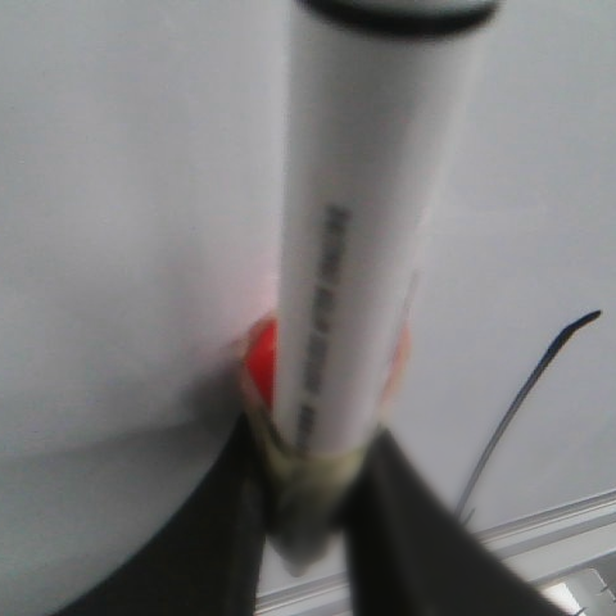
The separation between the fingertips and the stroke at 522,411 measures 0.075 m.
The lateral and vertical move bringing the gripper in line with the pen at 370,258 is 0.005 m right and 0.054 m up.
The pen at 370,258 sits 0.057 m from the camera.
